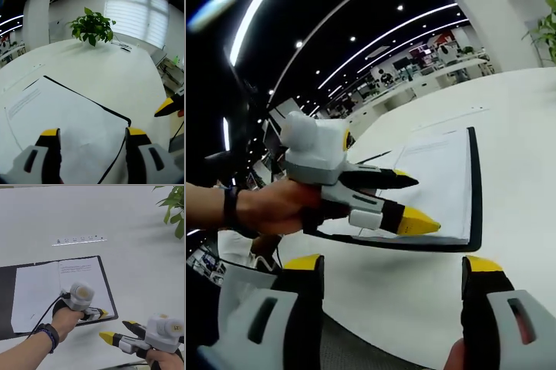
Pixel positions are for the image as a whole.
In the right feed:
how far away is pixel 424,53 from the folder at 445,177
Options: 3.59m | 5.27m
Answer: 5.27m
How much is the distance from pixel 331,72 to pixel 273,222?
Options: 5.99m | 12.09m
Answer: 5.99m
Of the folder at 445,177 and pixel 400,270, which lies nearer to the camera?
Options: pixel 400,270 | the folder at 445,177
Answer: pixel 400,270
How much distance separates the camera from pixel 258,116?
Options: 1.94m | 7.34m | 3.77m
Answer: 3.77m
Of the two, pixel 273,222 and pixel 331,72, which is closest to the camera?
Options: pixel 273,222 | pixel 331,72
Answer: pixel 273,222
Please compute the straight-line distance between pixel 333,319 and pixel 258,116.
Options: 3.37m | 5.44m
Answer: 5.44m
